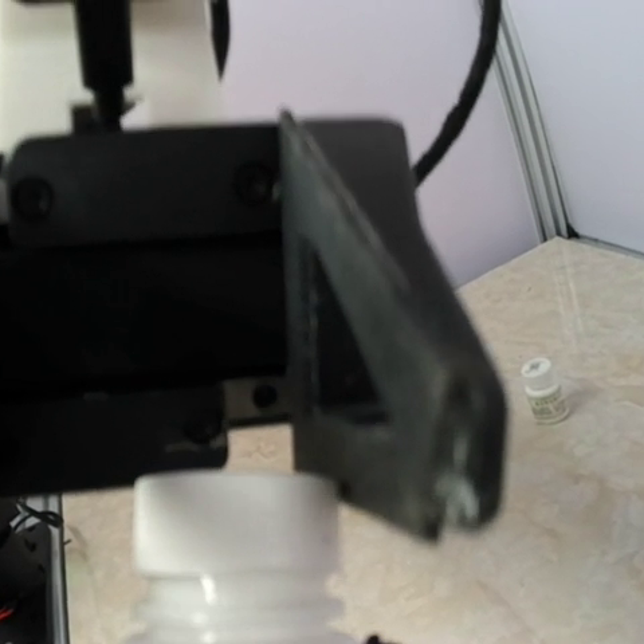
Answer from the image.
**What sign is the white cap @ (201, 522)'s horizontal offset from centre if leftward counts as positive, negative or positive?**
positive

**Would a person facing the camera need to reach to their left to get the white cap @ (201, 522)?**
no

